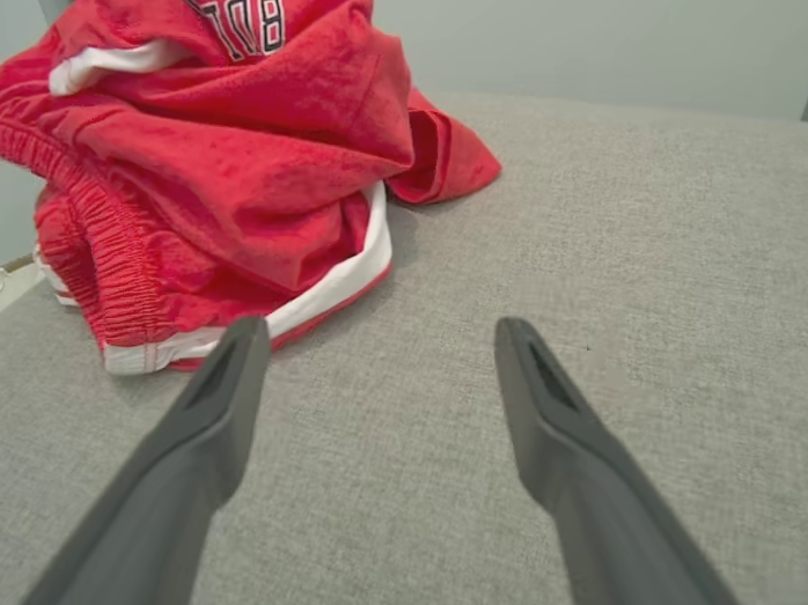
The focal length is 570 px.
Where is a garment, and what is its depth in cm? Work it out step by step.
Pixel: (212, 112)
Edge pixels: (49, 272), (371, 25)
Apparent size = sqrt((371 - 49)^2 + (272 - 25)^2) = 406 px
Real size: about 16.6 cm
Depth = focal length * real size / apparent size = 570 * 16.6 / 406 = 23.3 cm
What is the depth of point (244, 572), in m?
0.176
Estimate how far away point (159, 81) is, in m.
0.223
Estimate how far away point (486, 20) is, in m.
0.675
